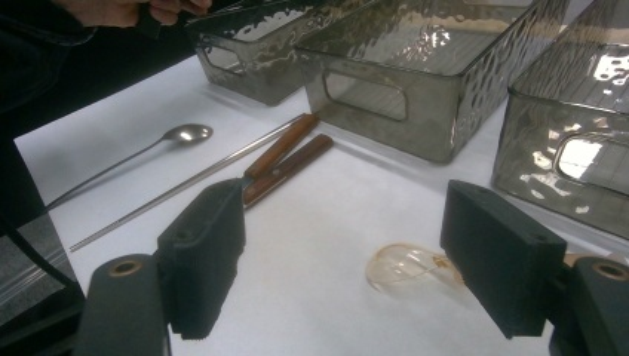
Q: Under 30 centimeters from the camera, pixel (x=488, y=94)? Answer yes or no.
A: Yes.
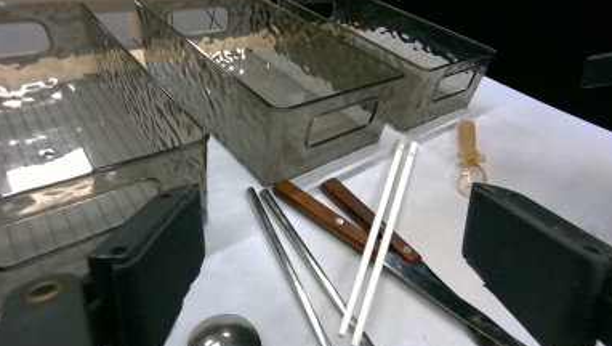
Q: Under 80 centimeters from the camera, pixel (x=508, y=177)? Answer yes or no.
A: Yes.
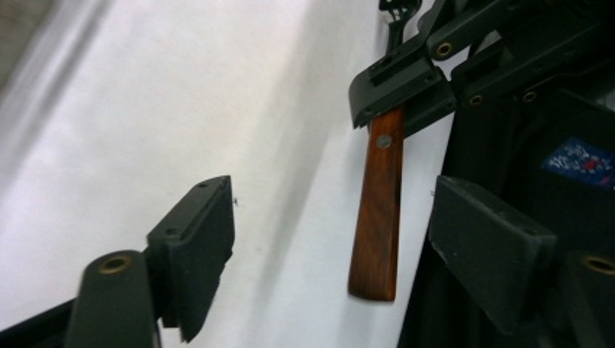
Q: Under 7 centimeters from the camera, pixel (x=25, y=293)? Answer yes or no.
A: No.
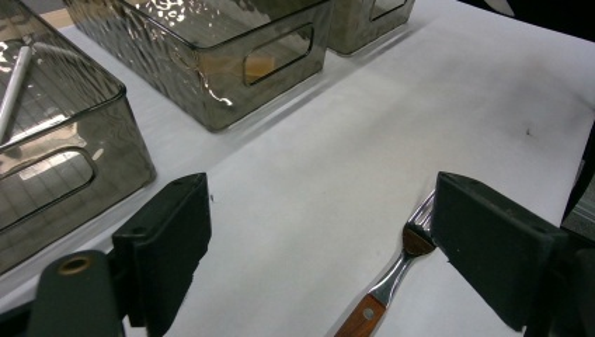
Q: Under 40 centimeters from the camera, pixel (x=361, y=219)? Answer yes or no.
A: Yes.
